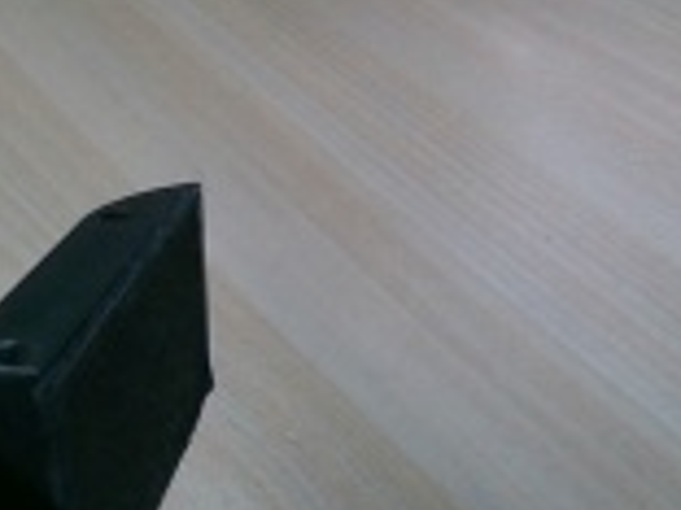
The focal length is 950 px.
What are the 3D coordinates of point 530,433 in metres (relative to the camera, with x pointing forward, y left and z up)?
(0.153, -0.031, -0.029)

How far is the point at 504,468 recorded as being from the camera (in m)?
0.151

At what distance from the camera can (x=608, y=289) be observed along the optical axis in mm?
165

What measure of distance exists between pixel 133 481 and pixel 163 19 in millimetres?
162

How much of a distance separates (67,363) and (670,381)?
11.2 cm

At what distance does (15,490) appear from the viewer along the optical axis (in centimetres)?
7.1

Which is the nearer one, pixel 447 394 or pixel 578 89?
pixel 447 394

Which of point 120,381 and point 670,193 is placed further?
point 670,193

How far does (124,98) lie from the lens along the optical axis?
212 mm

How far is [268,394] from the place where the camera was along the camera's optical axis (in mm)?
166

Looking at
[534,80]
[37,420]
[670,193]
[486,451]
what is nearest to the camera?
[37,420]

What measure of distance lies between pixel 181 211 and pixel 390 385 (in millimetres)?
78

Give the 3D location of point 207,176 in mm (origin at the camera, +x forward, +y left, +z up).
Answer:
(195, 26, 16)

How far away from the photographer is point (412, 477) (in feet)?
0.502

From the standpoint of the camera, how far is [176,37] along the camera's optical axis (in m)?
0.221

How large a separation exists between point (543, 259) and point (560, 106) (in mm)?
38

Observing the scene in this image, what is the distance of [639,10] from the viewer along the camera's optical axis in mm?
202

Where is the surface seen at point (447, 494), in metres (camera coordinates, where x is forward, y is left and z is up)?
(0.151, -0.017, -0.037)

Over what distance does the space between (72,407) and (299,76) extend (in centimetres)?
14.6

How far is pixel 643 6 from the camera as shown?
0.203 metres

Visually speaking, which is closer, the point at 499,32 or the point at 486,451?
the point at 486,451

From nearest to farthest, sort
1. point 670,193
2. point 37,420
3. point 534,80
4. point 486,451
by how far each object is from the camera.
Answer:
1. point 37,420
2. point 486,451
3. point 670,193
4. point 534,80
